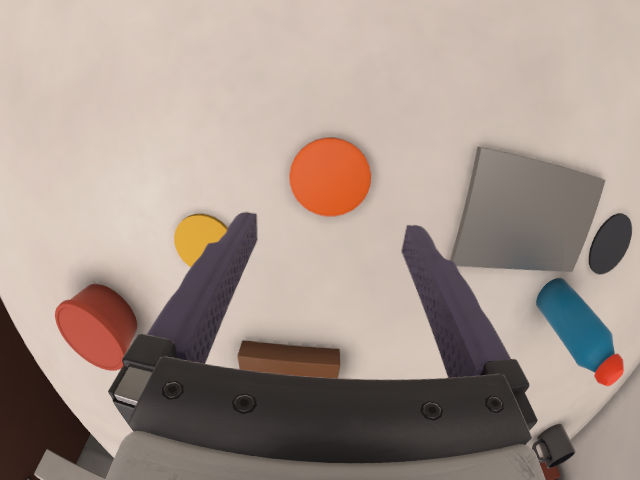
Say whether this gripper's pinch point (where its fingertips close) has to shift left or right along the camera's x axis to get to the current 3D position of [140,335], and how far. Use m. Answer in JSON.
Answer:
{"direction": "left", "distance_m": 0.056}

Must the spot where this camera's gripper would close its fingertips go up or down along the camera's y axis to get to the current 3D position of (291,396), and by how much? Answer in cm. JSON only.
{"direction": "down", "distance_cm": 3.5}

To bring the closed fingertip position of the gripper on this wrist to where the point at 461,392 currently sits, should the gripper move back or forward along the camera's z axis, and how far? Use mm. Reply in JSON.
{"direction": "back", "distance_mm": 111}

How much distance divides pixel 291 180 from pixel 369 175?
0.07 metres

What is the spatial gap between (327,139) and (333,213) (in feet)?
0.21

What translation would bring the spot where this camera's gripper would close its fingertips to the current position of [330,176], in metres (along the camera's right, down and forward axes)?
(0.003, -0.049, 0.089)

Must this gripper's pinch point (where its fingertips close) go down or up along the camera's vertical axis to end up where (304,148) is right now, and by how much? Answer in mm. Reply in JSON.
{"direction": "up", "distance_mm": 71}

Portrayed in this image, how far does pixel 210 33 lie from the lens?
20.8 centimetres

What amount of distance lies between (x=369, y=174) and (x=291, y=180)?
0.07 m

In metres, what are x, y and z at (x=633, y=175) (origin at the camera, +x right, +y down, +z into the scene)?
(0.391, -0.080, 0.240)

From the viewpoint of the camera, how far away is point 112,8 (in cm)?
18.8

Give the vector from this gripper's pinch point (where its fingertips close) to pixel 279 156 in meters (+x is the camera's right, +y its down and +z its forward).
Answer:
(-0.041, -0.067, 0.090)

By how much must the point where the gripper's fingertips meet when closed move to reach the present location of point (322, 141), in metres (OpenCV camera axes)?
(-0.004, -0.076, 0.077)

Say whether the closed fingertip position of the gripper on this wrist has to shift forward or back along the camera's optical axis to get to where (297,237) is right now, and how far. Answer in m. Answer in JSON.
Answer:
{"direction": "forward", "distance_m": 0.125}

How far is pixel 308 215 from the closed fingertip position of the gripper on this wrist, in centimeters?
11.7

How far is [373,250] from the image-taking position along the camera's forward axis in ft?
0.97

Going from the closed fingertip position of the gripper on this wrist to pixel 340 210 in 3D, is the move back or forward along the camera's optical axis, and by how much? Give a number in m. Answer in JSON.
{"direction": "forward", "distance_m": 0.103}

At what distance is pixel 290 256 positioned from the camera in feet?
0.99

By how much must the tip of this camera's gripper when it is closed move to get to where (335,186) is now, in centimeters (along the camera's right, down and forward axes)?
(0.7, -4.1, 9.3)

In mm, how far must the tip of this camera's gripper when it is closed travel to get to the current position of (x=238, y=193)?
138
